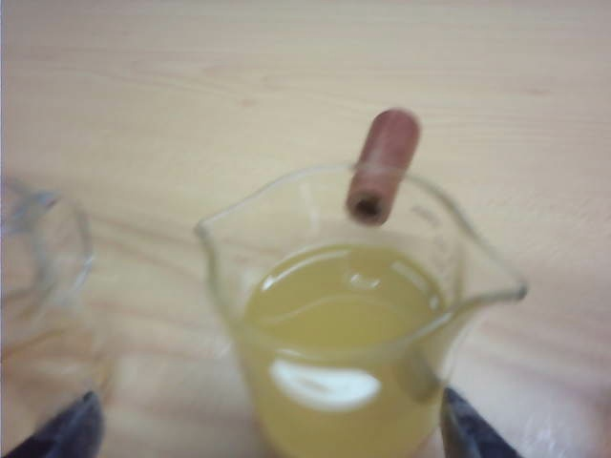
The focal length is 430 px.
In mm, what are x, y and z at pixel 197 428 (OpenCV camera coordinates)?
(-33, 58, 125)

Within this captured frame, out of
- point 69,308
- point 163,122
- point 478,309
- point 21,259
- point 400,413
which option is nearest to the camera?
point 400,413

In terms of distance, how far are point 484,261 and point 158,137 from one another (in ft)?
0.614

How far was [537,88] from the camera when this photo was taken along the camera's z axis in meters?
0.248

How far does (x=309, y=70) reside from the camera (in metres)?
0.297

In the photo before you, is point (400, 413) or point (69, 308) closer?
point (400, 413)

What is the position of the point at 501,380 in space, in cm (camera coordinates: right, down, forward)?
(5.6, 4.4, 12.7)

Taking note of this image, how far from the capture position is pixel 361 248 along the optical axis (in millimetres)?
170

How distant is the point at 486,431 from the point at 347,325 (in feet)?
0.210

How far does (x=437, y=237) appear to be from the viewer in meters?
0.171

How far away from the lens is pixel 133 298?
0.164 meters

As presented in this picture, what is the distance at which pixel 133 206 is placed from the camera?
0.674 ft

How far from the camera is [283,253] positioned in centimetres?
17.2

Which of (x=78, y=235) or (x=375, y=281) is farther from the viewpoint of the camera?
(x=78, y=235)

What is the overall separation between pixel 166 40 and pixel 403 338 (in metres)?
0.338

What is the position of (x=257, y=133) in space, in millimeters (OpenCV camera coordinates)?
(-30, -53, 243)

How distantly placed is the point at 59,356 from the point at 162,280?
0.042m

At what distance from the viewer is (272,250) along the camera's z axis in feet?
0.572

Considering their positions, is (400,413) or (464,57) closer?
(400,413)

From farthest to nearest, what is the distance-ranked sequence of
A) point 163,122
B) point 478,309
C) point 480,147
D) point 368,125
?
point 163,122 > point 368,125 > point 480,147 > point 478,309

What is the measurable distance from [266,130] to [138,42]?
20.3 cm

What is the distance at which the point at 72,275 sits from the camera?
0.577ft

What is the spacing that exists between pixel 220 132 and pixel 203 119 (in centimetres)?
2.0
